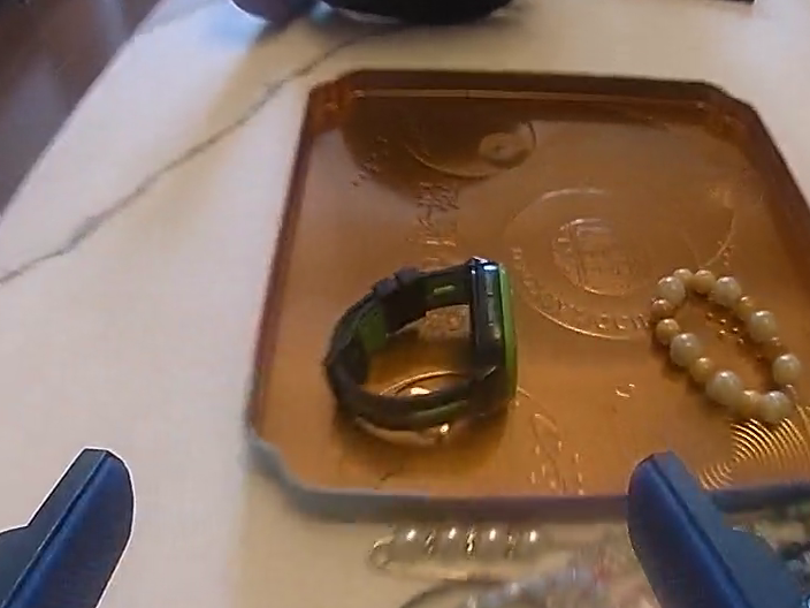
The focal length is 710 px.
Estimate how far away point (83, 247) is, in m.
0.314
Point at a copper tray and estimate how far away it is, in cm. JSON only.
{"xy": [588, 185], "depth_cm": 34.0}
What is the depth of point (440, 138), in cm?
36.7
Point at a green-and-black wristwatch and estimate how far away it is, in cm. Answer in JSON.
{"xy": [409, 295], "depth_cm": 25.9}
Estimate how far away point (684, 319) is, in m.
0.280
